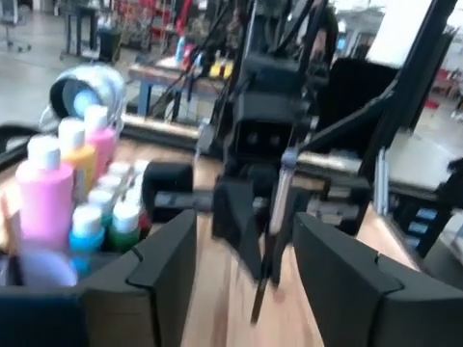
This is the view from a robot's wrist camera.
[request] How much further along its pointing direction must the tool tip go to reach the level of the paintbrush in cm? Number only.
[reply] 7.9
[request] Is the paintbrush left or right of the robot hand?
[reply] left
